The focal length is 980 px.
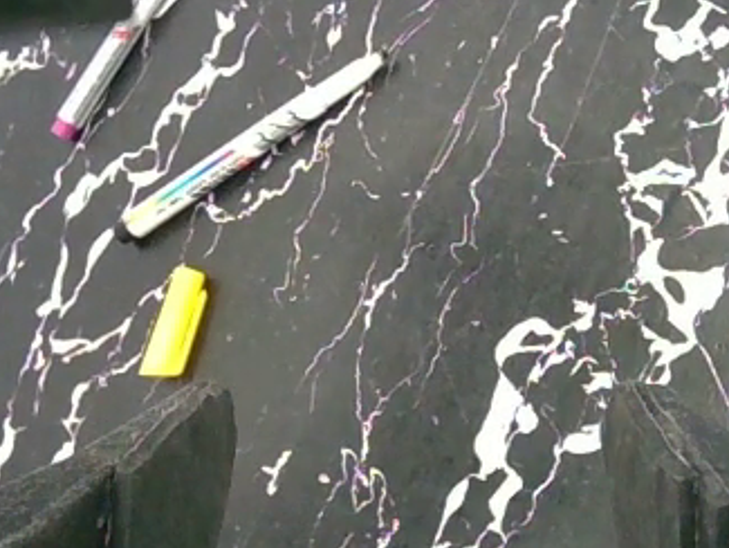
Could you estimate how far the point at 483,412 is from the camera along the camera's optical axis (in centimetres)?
30.1

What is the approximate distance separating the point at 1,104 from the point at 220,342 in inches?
7.35

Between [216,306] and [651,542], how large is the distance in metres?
0.27

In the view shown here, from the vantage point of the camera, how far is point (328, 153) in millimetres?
361

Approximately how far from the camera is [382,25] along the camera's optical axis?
0.36 metres

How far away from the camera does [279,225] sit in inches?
14.34

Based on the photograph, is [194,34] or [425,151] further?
[194,34]

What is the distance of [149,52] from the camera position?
1.399 feet

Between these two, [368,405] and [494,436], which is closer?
[494,436]

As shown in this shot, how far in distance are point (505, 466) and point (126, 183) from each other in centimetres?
20.6

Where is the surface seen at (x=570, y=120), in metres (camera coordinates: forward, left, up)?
(0.313, -0.068, 0.050)

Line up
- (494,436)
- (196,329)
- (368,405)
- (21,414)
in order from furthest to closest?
(21,414), (196,329), (368,405), (494,436)

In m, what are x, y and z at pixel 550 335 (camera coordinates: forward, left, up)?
(0.296, -0.058, -0.019)

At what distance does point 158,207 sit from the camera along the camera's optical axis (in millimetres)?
386

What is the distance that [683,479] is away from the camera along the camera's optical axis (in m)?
0.10

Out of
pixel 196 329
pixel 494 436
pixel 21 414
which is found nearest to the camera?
pixel 494 436

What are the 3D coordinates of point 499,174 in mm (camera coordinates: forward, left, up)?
(322, -45, 33)

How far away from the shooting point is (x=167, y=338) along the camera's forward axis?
1.198 feet

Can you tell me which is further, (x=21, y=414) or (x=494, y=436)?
(x=21, y=414)

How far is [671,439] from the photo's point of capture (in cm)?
10.8

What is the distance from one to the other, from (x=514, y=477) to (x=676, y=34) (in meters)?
0.15

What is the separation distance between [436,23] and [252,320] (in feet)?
0.41

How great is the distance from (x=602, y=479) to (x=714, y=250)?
0.07 m
